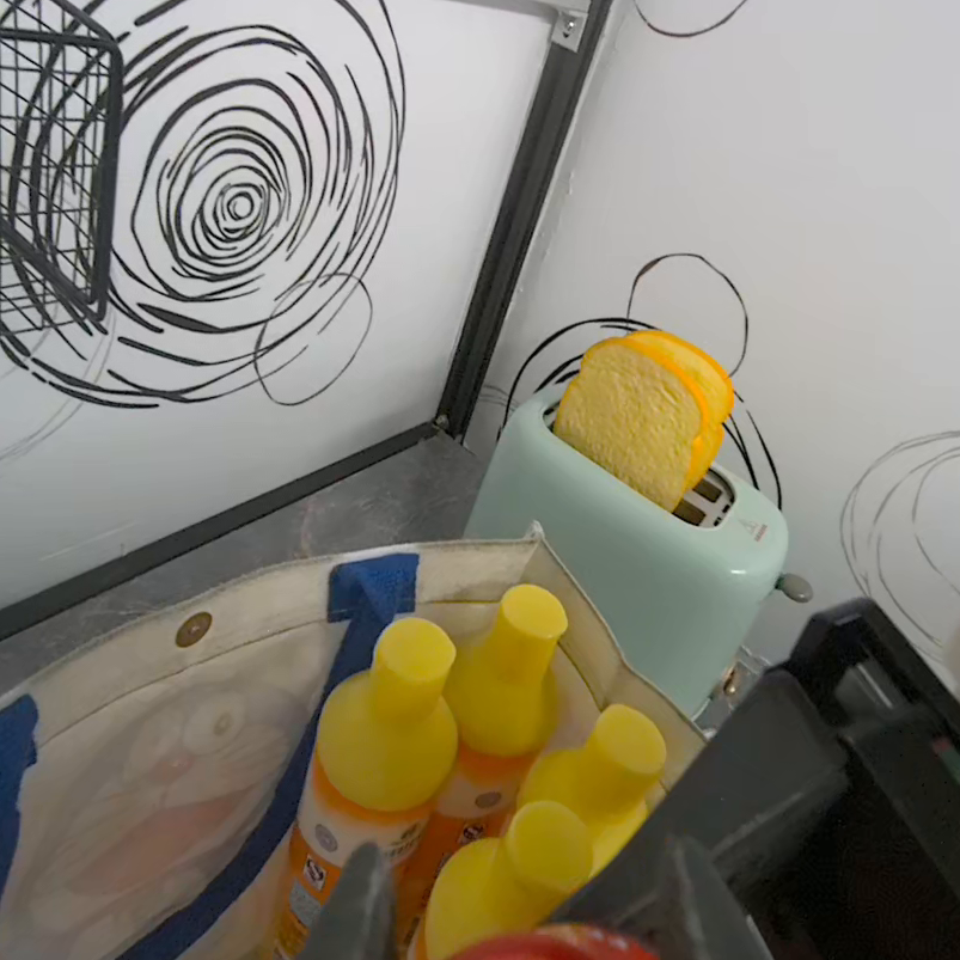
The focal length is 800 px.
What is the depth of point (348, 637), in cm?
32.8
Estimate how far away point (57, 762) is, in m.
0.25
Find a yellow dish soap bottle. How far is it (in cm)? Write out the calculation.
Pixel: (383, 733)
Opposite edges: (301, 796), (425, 826)
Apparent size = √((425 - 301)² + (826 - 796)²) = 128 px
Physical size ≈ 4.8 cm
Depth = focal length · physical size / apparent size = 800 · 4.8 / 128 = 30.0 cm
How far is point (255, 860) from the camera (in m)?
0.37
